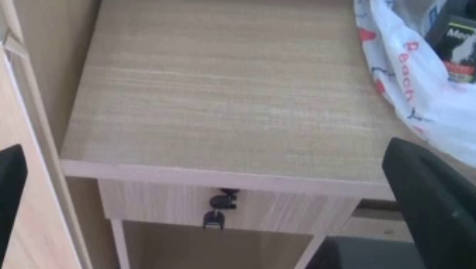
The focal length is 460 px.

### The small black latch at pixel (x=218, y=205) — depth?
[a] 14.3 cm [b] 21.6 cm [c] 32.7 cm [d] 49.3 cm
[d]

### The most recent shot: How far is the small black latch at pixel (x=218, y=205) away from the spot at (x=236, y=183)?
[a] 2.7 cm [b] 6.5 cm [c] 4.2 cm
[c]

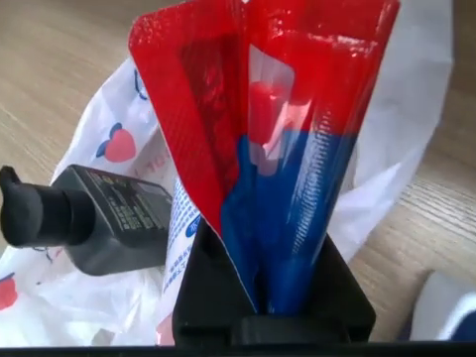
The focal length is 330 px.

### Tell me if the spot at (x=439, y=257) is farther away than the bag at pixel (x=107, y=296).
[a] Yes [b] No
[b]

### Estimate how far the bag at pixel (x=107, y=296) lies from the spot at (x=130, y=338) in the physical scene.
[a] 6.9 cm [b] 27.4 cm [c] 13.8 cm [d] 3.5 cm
[d]

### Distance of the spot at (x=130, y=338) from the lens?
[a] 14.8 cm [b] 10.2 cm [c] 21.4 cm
[c]

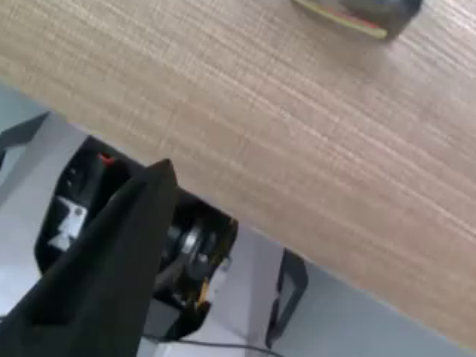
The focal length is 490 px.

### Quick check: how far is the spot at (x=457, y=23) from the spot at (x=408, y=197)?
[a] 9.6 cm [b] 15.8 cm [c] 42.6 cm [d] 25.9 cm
[a]

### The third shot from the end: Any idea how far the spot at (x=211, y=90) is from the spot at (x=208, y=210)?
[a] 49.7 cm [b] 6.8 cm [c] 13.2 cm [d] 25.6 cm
[c]

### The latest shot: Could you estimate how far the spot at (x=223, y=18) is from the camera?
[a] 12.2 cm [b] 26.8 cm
[b]

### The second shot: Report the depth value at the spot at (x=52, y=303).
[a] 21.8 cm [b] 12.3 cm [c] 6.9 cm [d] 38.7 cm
[a]

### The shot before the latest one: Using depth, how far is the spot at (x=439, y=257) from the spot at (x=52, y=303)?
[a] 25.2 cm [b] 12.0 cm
[a]

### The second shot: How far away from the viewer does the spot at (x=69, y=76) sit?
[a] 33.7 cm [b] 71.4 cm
[a]

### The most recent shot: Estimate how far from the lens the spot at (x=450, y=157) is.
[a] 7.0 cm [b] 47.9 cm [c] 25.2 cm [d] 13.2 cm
[c]

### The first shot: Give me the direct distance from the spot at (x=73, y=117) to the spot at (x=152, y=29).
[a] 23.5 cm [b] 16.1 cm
[b]

